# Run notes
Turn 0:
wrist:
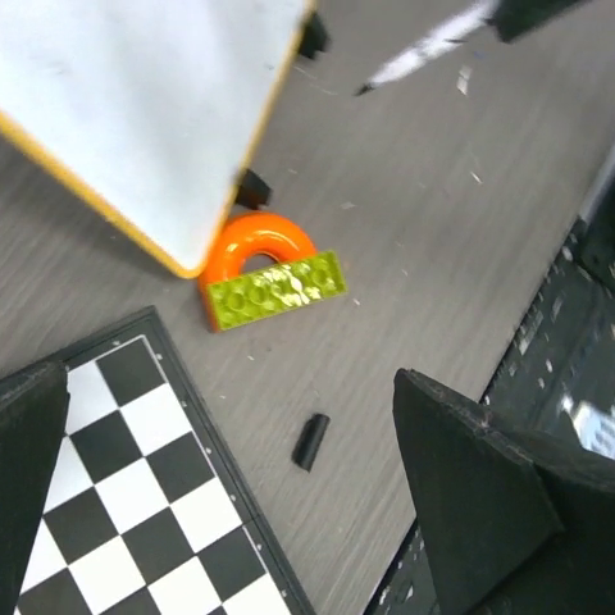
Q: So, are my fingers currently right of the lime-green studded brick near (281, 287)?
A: No.
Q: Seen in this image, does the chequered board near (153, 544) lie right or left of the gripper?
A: Left.
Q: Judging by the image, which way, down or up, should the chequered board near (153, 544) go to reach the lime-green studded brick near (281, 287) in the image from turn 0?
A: Up.
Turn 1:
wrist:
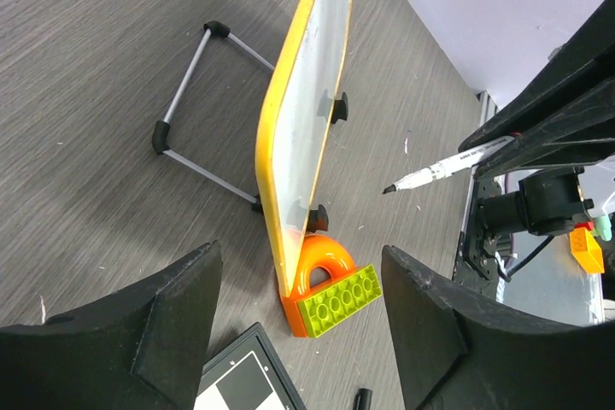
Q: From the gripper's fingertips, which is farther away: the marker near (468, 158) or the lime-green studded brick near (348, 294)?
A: The lime-green studded brick.
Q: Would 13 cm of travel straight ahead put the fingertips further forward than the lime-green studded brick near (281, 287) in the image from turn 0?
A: No.
